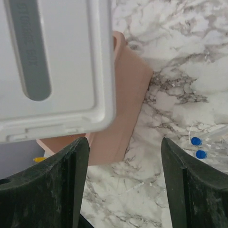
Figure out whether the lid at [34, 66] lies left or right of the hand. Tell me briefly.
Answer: For alignment with the lid at [34, 66], the direction of travel is left.
